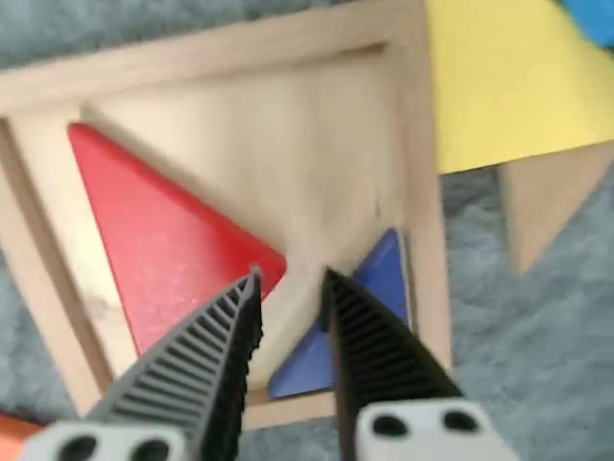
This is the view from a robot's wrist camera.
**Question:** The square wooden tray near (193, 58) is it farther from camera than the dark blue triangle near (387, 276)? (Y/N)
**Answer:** N

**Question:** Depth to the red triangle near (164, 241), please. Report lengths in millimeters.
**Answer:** roughly 122 millimeters

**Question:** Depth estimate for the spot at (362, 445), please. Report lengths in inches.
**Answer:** roughly 2.7 inches

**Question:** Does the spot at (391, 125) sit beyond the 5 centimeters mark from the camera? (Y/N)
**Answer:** Y

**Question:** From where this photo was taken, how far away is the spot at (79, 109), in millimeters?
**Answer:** roughly 116 millimeters

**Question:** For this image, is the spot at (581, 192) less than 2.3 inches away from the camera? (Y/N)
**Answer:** N

